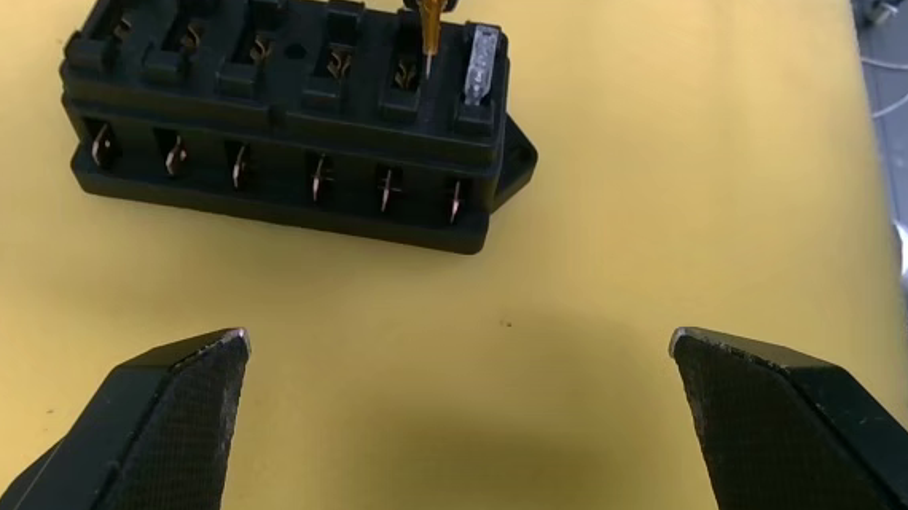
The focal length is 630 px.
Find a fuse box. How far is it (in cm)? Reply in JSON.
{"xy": [293, 133], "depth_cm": 12.4}
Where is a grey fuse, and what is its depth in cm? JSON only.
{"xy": [480, 66], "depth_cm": 12.6}
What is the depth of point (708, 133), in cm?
17.1
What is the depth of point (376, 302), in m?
0.14
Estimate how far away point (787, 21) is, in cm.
19.9
